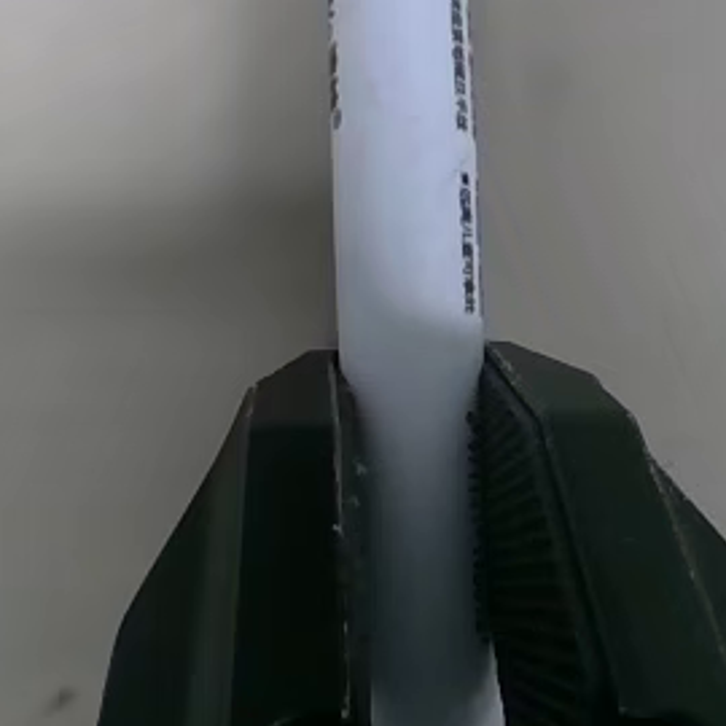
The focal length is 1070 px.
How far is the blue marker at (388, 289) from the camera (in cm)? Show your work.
True span ≈ 1.2 cm
Opposite edges: (337, 292), (476, 284)
Apparent span = √((476 - 337)² + (292 - 284)²) = 139 px
Depth = focal length × true span / apparent span = 1070 × 1.2 / 139 = 9.2 cm
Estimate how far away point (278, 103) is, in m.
0.113
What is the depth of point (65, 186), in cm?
11.6
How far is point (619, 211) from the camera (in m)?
0.108
